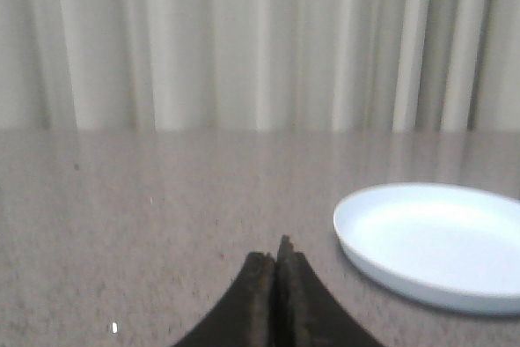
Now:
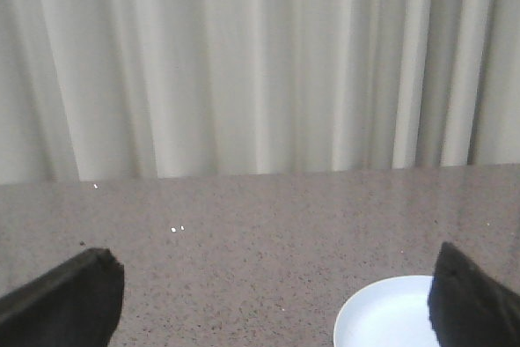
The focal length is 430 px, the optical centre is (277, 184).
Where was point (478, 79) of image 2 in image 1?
[478, 42]
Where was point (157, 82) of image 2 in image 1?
[162, 27]
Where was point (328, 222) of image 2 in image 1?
[328, 161]
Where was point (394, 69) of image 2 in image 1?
[396, 27]
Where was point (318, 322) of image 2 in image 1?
[317, 223]
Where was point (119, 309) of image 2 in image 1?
on the gripper
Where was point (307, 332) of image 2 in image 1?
[306, 228]
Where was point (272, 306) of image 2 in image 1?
[270, 211]
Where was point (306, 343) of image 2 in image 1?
[305, 235]
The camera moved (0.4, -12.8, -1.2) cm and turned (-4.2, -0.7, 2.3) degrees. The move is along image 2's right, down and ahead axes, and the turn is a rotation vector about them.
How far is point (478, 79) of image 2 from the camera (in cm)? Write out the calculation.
Same point in image 1: (478, 42)
Lens distortion: small
Without the rotation = (478, 42) rotated by (4.2, 0.7, -2.3) degrees = (484, -3)
Parallax in y = -3 - 79 = -82 px
Pixels from centre = -3 - 184 = -187 px
Depth = (focal length × move down - pixels from centre × move ahead) / parallax = (430 × (-12.8) - (-187) × (-1.2)) / (-82) = (-5504 - 224.4) / (-82) = -5728.4 / (-82) = 69.9 cm
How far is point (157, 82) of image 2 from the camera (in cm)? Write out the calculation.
Same point in image 1: (162, 27)
Lens distortion: small
Without the rotation = (162, 27) rotated by (4.2, 0.7, -2.3) degrees = (157, -4)
Parallax in y = -4 - 82 = -86 px
Pixels from centre = -4 - 184 = -188 px
Depth = (focal length × move down - pixels from centre × move ahead) / parallax = (430 × (-12.8) - (-188) × (-1.2)) / (-86) = (-5504 - 225.6) / (-86) = -5729.6 / (-86) = 66.6 cm
